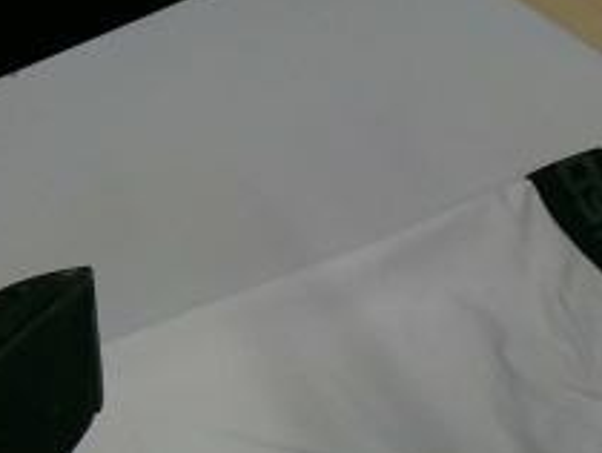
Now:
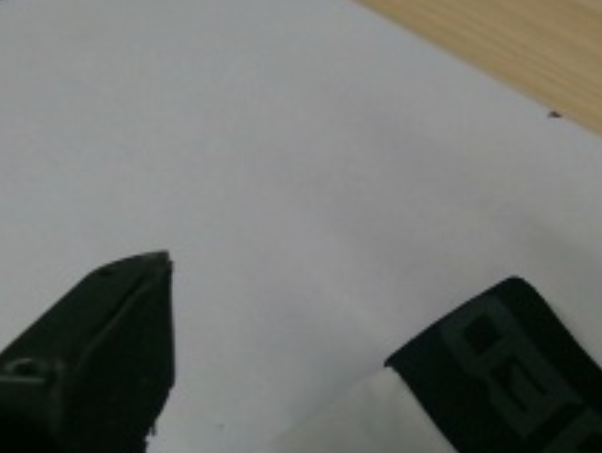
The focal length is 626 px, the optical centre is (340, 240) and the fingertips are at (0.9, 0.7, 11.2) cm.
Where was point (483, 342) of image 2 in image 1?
[578, 175]
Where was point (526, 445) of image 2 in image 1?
[595, 227]
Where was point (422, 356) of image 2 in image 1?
[545, 177]
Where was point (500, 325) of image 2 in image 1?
[589, 168]
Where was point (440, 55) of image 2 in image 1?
[562, 31]
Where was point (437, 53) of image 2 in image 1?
[560, 29]
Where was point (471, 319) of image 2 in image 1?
[574, 162]
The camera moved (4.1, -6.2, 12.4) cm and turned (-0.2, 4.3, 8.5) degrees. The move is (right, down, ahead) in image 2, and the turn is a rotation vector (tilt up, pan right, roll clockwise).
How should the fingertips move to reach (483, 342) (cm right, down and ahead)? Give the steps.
Match in image 1: (578, 175)
Lens distortion: small
With the camera's turn undone = (578, 175) rotated by (0.2, -4.3, -8.5) degrees = (514, 144)
Parallax in y = 144 - 342 = -198 px
Pixels from centre = 144 - 240 = -96 px
Depth = (focal length × move down - pixels from centre × move ahead) / parallax = (626 × (-6.2) - (-96) × 12.4) / (-198) = (-3881.2 - (-1190.4)) / (-198) = -2690.8 / (-198) = 13.6 cm
Right of the camera = (x - centre x) × depth / focal length = (483 - 340) × 13.6 / 626 = 3.1 cm
Down from the camera = (y - centre y) × depth / focal length = (342 - 240) × 13.6 / 626 = 2.2 cm
Offset = (right, down, depth) - fingertips = (3.1, 2.2, 13.6) - (0.9, 0.7, 11.2) = (2.2, 1.5, 2.4) cm
Between the fingers? no
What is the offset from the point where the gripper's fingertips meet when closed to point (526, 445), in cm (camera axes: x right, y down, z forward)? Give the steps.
Match in image 1: (595, 227)
Lens distortion: small
With the camera's turn undone = (595, 227) rotated by (0.2, -4.3, -8.5) degrees = (537, 192)
Parallax in y = 192 - 445 = -253 px
Pixels from centre = 192 - 240 = -48 px
Depth = (focal length × move down - pixels from centre × move ahead) / parallax = (626 × (-6.2) - (-48) × 12.4) / (-253) = (-3881.2 - (-595.2)) / (-253) = -3286 / (-253) = 13.0 cm
Right of the camera = (x - centre x) × depth / focal length = (526 - 340) × 13.0 / 626 = 3.9 cm
Down from the camera = (y - centre y) × depth / focal length = (445 - 240) × 13.0 / 626 = 4.3 cm
Offset = (right, down, depth) - fingertips = (3.9, 4.3, 13.0) - (0.9, 0.7, 11.2) = (3.0, 3.6, 1.8) cm
Between the fingers? no
